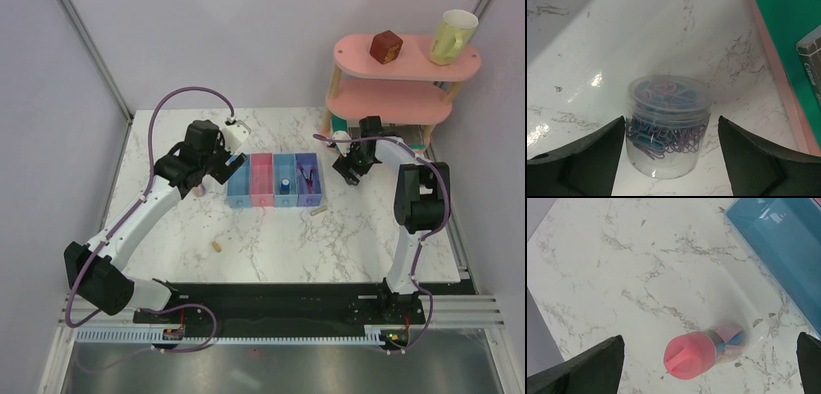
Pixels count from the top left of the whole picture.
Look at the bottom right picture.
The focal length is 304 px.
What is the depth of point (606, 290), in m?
0.493
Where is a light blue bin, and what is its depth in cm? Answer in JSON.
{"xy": [774, 271], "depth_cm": 30.6}
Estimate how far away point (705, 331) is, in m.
0.321
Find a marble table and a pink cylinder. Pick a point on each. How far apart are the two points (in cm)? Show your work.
Marble table: at (654, 233), depth ≈ 44.4 cm
Pink cylinder: at (693, 355), depth ≈ 27.2 cm
Difference across the image ≈ 16.4 cm
Depth difference = 44.4 - 27.2 = 17.2 cm
Total distance = √(difference across the image² + depth difference²) = √(16.4² + 17.2²) = 23.8 cm
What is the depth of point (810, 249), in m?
0.343
